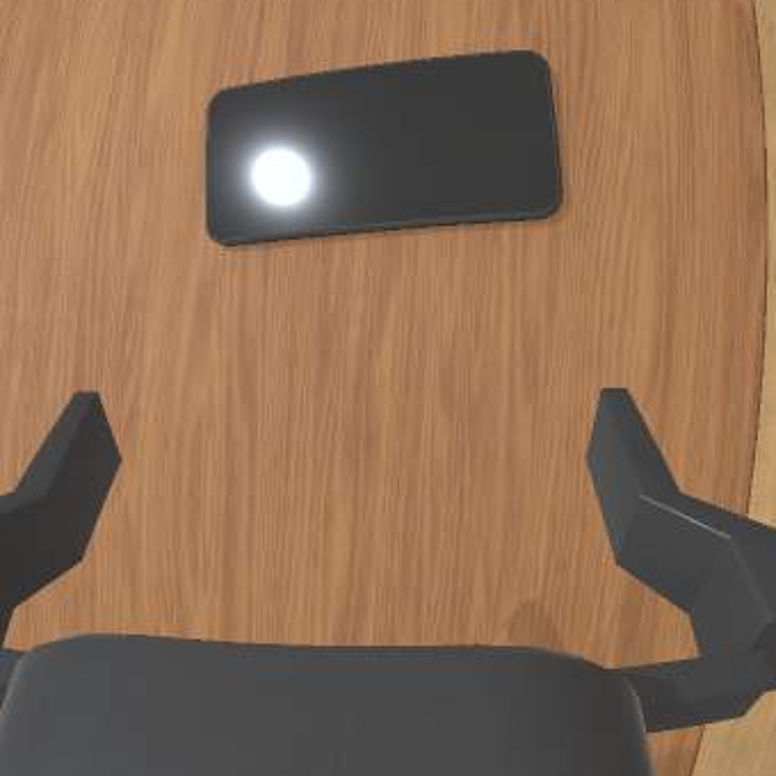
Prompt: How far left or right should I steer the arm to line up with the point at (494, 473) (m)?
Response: Right: 0.048 metres

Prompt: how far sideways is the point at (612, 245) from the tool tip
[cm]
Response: Right: 9.5 centimetres

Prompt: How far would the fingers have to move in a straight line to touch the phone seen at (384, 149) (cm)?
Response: 17.2 centimetres

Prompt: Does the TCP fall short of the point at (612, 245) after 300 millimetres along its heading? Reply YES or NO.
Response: NO

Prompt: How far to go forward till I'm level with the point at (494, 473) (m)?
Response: 0.095 metres

